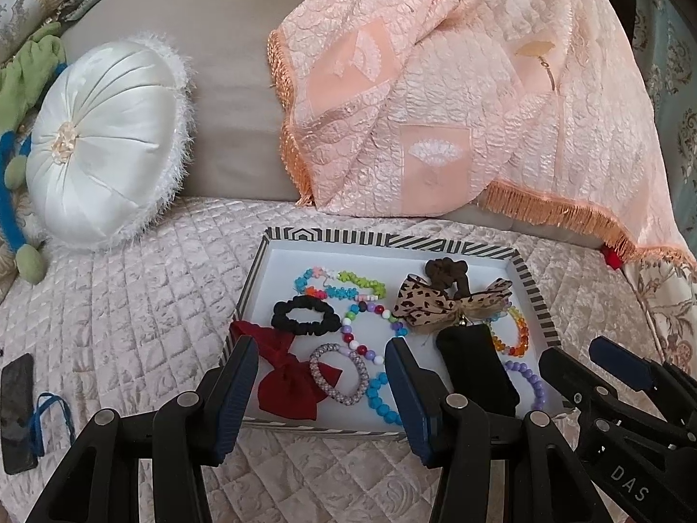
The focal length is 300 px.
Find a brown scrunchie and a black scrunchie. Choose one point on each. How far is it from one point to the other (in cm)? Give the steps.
Brown scrunchie: pixel (445, 273), depth ≈ 32.4 cm
Black scrunchie: pixel (330, 324), depth ≈ 27.9 cm
Gap in the image plane ≈ 14.4 cm
Depth gap = 32.4 - 27.9 = 4.5 cm
Straight-line distance = √(gap in the image plane² + depth gap²) = √(14.4² + 4.5²) = 15.1 cm
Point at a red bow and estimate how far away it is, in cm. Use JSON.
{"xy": [290, 394], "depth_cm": 21.6}
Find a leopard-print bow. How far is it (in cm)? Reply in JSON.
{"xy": [421, 305], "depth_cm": 27.6}
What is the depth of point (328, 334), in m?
0.288
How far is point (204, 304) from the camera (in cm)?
32.4
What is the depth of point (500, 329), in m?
0.287
